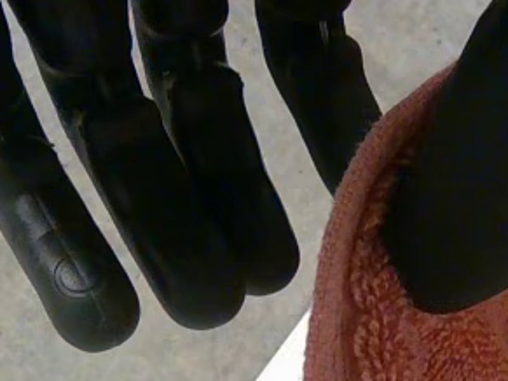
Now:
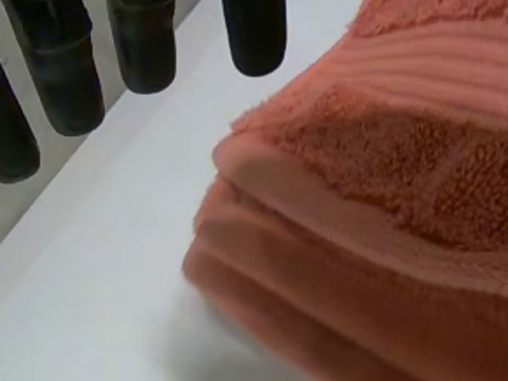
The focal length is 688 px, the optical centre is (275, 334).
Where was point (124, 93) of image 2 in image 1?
hidden
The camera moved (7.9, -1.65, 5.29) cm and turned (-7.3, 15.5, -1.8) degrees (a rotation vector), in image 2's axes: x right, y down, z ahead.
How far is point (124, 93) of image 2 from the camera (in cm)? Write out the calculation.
In image 1: hidden, so can't triangulate
Depth: about 59.8 cm
